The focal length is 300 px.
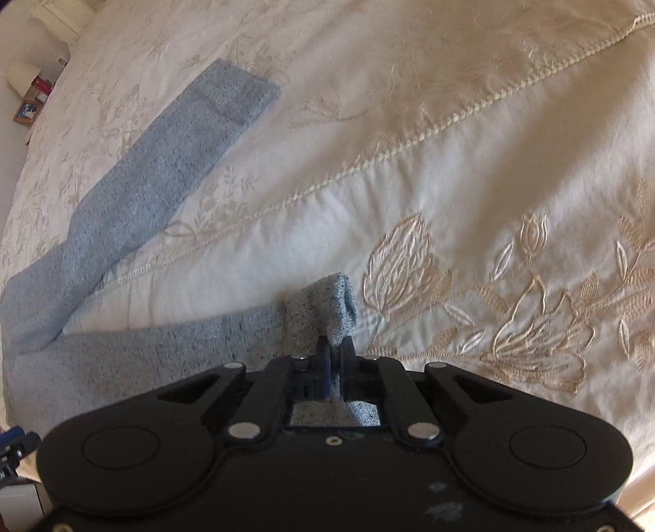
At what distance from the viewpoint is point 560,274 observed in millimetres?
147

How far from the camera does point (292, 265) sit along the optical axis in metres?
0.198

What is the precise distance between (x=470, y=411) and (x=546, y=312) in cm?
13.0

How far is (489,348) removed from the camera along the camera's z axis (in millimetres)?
161

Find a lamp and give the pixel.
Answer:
(22, 77)

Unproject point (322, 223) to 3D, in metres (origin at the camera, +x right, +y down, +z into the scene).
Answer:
(-0.008, -0.030, 0.197)

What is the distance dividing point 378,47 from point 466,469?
27.3 cm

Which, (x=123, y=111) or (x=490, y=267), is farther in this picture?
(x=123, y=111)

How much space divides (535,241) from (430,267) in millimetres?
69

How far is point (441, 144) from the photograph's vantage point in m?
0.175

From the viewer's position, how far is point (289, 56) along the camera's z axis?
0.756ft

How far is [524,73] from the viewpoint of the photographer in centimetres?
15.5

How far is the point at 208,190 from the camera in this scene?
0.234 m

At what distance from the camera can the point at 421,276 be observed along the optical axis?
0.176 m

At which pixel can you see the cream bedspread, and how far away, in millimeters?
[449, 165], 172 millimeters

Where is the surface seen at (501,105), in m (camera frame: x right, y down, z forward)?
(0.111, -0.110, 0.161)

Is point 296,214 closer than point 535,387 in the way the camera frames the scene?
No

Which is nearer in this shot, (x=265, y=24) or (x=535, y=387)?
(x=535, y=387)

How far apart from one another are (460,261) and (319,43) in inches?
8.91
